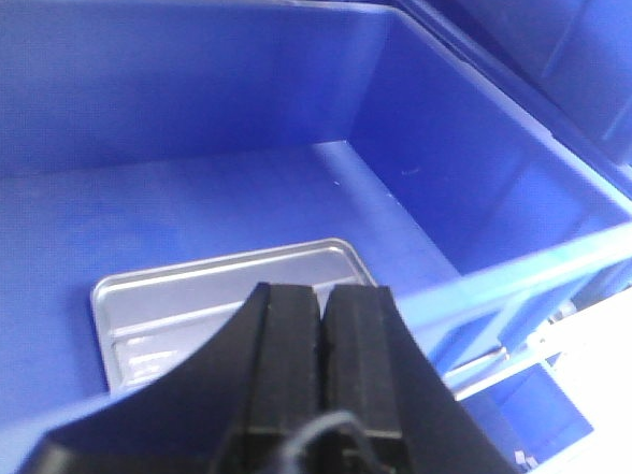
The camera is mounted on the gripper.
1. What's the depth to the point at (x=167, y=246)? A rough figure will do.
The depth is 45 centimetres.
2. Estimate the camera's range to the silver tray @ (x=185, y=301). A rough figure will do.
It's about 42 centimetres away.
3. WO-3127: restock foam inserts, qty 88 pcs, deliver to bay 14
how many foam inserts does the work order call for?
It calls for 88 pcs.
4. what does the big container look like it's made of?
blue plastic, by the look of it
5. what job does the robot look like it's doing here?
probably picking from or placing into a bin
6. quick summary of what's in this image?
A dark gripper is reaching over an open blue bin that has a grey rectangular tray-like item with a pale rim inside it.
